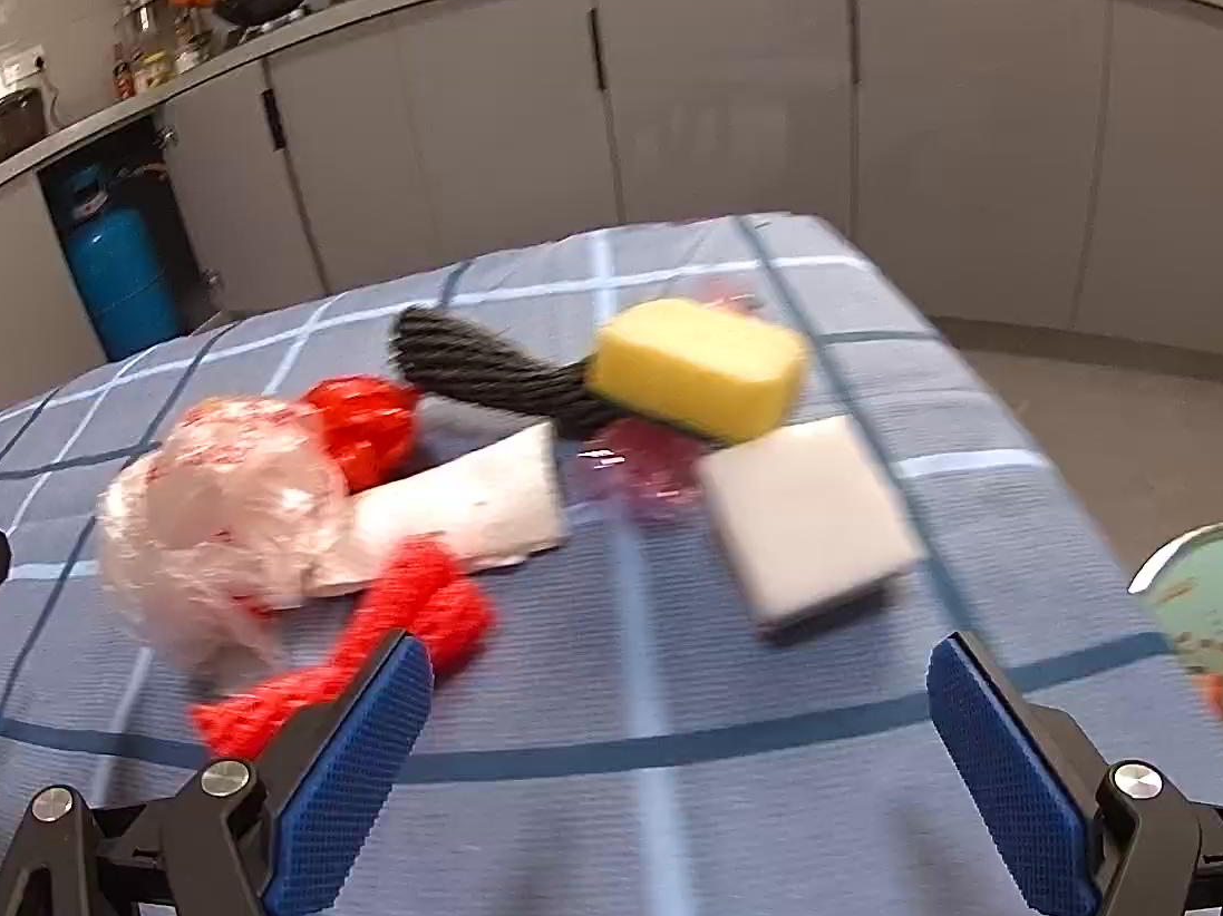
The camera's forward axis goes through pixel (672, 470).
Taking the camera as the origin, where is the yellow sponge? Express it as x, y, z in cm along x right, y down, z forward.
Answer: (0.7, -2.8, 22.9)
